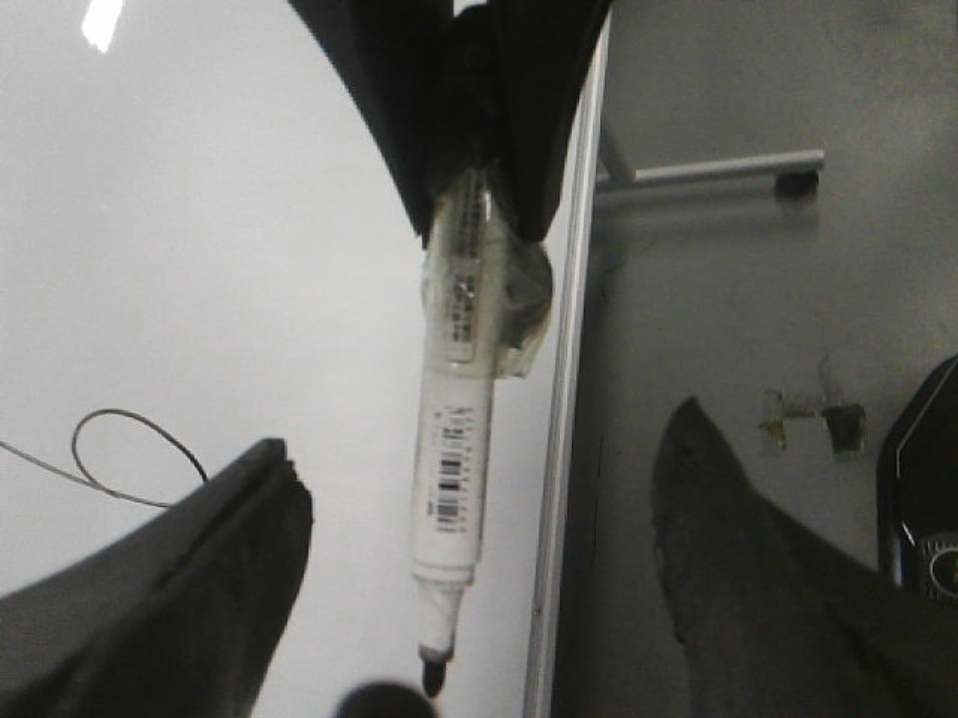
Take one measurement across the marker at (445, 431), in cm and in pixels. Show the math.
Physical size ≈ 1.3 cm
Opposite edges: (417, 429), (488, 434)
Apparent size = sqrt((488 - 417)^2 + (434 - 429)^2) = 71 px
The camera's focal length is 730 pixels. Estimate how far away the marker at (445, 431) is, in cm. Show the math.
Depth = focal length * physical size / apparent size = 730 * 1.3 / 71 = 13.4 cm
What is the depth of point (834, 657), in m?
0.068
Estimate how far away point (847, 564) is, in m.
0.082
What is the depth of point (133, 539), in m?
0.082
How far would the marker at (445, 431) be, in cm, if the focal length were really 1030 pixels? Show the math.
Depth = focal length * physical size / apparent size = 1030 * 1.3 / 71 = 18.9 cm
